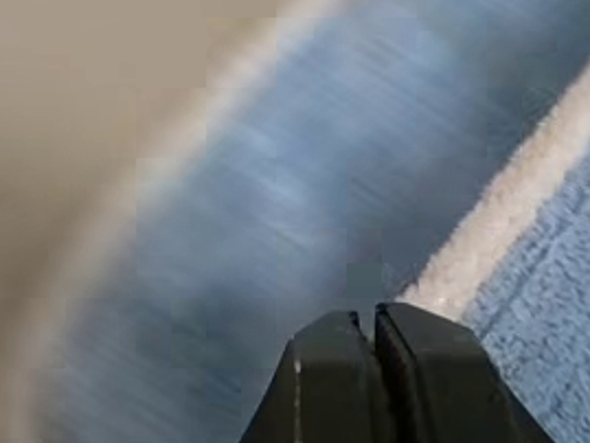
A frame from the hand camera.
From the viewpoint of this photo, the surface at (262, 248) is 149 mm away.
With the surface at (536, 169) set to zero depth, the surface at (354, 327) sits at -32 mm.
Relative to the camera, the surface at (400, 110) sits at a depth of 171 mm.
